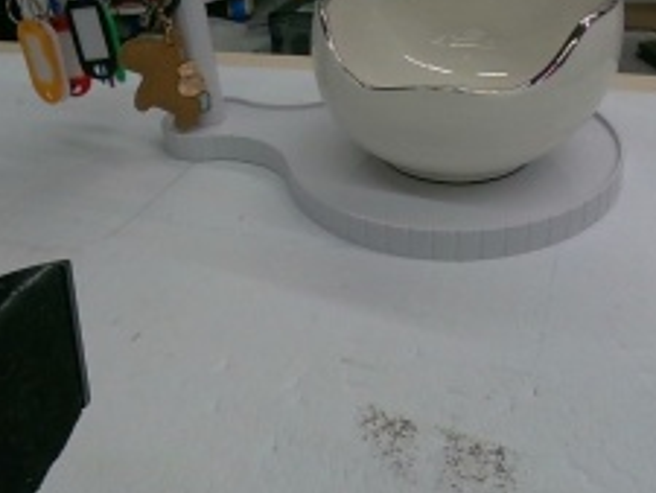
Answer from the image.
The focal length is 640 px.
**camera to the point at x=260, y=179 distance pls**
34.1 cm

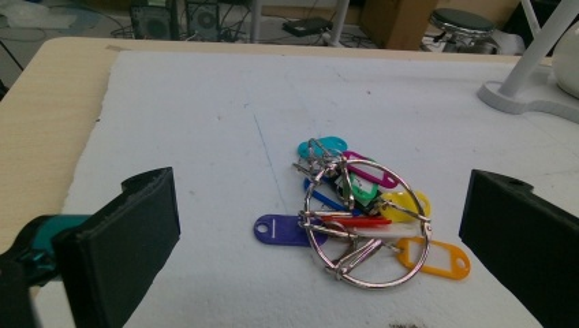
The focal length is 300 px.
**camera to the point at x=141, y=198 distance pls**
7.1 cm

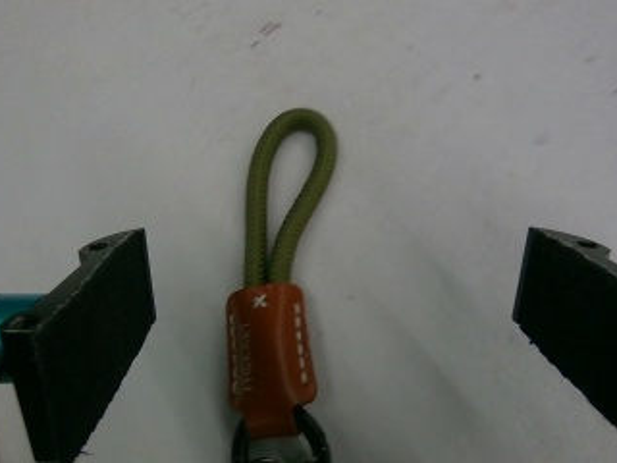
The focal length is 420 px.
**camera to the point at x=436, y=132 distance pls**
14.6 cm

